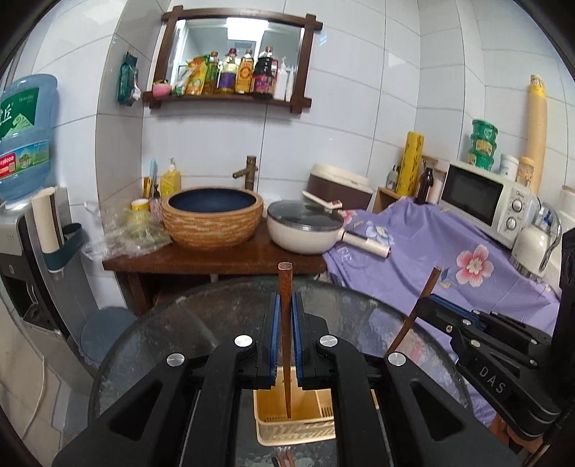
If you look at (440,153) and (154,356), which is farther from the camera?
(440,153)

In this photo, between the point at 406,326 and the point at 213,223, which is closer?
the point at 406,326

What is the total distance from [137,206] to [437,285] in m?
1.22

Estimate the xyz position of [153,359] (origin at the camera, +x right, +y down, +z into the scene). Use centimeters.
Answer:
(-26.4, 23.2, 33.0)

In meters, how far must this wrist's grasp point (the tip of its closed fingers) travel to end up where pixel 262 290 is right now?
0.47

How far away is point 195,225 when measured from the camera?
2.049 feet

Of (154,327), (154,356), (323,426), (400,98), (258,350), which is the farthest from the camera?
(400,98)

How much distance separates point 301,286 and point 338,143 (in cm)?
79.1

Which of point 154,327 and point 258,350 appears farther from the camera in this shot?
point 154,327

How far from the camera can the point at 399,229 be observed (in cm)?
91.3

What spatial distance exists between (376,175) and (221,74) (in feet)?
3.19

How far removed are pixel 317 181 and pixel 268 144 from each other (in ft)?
0.98

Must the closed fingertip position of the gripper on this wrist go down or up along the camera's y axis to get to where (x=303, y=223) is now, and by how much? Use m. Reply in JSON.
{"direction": "up", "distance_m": 0.092}

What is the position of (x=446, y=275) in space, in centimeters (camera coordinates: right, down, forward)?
(60.9, 12.9, 67.5)

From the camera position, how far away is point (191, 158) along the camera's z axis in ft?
2.99

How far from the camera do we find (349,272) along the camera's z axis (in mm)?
752

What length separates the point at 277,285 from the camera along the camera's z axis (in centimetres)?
61.6

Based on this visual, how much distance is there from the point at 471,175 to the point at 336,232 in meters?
0.68

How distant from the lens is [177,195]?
31.41 inches

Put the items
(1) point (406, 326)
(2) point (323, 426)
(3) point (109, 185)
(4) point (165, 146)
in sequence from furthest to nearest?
(4) point (165, 146) → (3) point (109, 185) → (2) point (323, 426) → (1) point (406, 326)

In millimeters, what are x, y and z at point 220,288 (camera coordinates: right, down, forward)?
(-179, 127, 569)

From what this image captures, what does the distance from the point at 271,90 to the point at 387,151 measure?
2.453 ft

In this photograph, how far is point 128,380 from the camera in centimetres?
26.6

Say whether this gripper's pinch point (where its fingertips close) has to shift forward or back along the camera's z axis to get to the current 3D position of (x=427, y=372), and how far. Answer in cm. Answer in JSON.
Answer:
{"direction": "forward", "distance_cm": 22.6}

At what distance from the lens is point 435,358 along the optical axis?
0.39 metres

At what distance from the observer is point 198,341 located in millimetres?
402

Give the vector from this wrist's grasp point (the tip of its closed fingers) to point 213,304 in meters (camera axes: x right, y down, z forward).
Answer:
(-0.182, 0.121, 0.380)
